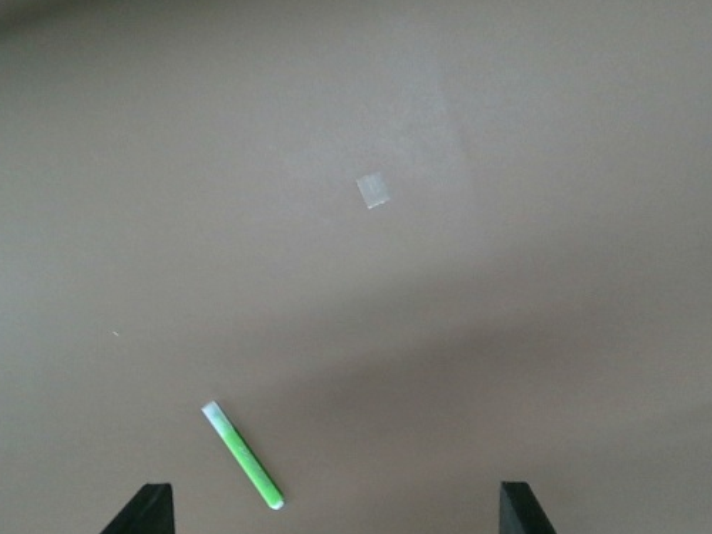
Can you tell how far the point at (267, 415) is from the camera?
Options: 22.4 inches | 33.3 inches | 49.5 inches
22.4 inches
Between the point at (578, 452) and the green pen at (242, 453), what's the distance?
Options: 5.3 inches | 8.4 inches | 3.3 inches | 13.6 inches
13.6 inches
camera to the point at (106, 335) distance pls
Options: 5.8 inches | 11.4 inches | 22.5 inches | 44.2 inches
22.5 inches
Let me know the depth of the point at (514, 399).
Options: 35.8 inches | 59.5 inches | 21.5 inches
21.5 inches
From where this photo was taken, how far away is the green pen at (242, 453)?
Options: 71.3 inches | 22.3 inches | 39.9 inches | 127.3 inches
22.3 inches
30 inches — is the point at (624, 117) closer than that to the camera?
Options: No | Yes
Yes
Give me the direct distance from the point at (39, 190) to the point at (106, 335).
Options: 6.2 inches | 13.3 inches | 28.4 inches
6.2 inches
